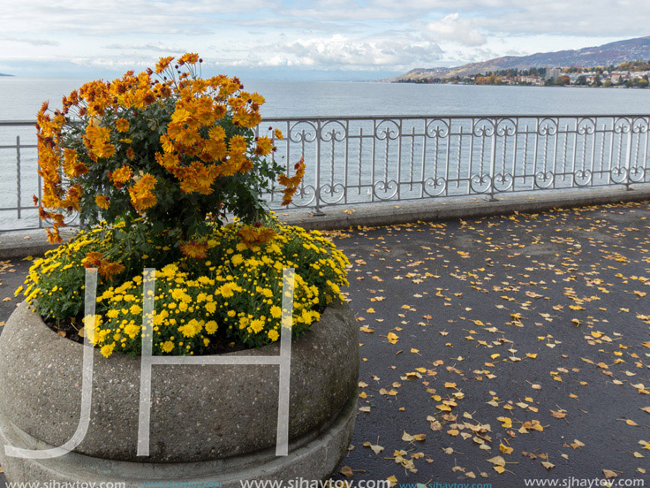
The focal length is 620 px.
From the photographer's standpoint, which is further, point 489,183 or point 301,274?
point 489,183

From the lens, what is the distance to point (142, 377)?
2.45 meters

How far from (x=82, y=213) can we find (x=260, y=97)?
1.05 m

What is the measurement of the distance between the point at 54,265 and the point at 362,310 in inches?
117

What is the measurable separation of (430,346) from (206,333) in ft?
8.14

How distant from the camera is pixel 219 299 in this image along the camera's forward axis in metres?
2.86

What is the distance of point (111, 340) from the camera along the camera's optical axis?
256 cm

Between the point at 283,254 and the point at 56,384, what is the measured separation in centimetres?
142

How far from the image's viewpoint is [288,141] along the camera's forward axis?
8854 millimetres

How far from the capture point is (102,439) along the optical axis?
95.8 inches

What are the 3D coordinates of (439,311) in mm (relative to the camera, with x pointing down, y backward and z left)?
(598, -5561, -1009)

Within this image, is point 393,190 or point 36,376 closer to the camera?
point 36,376

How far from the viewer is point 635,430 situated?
368cm

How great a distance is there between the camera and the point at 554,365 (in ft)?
14.8

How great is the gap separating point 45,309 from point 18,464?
0.72 m

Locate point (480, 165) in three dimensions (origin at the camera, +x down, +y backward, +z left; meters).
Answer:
(-1.30, -10.52, -2.58)

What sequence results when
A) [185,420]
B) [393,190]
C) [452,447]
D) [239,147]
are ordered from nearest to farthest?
[185,420]
[239,147]
[452,447]
[393,190]

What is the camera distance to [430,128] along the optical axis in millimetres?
10006

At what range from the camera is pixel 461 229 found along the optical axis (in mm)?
8991

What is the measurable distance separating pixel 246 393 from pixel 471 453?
5.01ft

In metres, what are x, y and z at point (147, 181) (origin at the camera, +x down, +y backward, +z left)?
(-0.28, -2.74, 0.79)

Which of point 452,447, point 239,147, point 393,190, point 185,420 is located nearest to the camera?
point 185,420

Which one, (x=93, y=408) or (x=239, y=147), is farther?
(x=239, y=147)
